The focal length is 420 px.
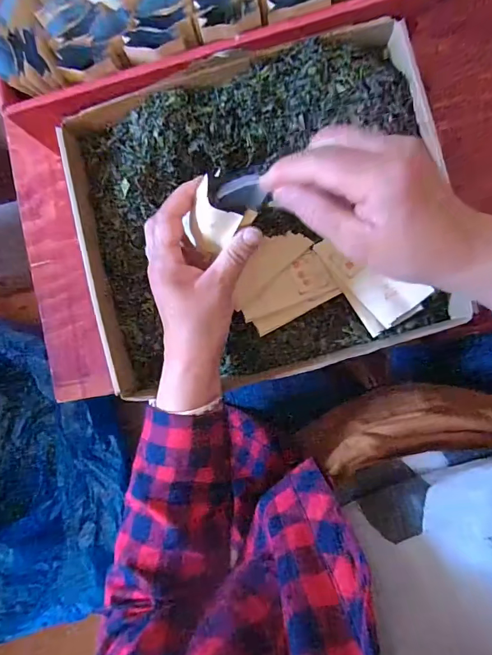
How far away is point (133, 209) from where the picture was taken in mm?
407

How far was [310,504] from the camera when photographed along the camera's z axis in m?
0.278

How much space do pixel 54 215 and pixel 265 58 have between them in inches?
11.27

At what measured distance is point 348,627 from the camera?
20.0cm

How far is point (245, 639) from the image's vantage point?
0.716 ft

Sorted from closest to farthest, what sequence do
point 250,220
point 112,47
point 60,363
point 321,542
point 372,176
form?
point 372,176
point 321,542
point 250,220
point 112,47
point 60,363

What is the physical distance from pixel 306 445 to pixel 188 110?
0.349 m

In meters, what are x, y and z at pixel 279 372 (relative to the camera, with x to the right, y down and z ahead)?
(0.032, 0.042, 0.394)

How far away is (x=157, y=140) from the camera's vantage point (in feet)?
1.299

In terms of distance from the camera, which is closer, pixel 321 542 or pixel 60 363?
pixel 321 542

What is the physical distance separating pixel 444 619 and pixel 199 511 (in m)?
0.185

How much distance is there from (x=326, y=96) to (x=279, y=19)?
0.232ft

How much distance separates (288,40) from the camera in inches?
14.08

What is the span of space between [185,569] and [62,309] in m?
0.302

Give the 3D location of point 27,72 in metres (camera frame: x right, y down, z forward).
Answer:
(-0.192, -0.224, 0.366)

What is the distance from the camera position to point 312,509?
0.895 ft

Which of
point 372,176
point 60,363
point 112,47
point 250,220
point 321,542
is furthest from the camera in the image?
point 60,363

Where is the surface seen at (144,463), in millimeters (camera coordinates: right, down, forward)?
(-81, 108, 332)

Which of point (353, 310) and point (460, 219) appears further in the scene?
point (353, 310)

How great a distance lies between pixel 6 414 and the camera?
0.622 m

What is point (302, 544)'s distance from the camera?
253mm

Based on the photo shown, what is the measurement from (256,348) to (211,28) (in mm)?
280

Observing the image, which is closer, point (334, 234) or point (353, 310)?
point (334, 234)
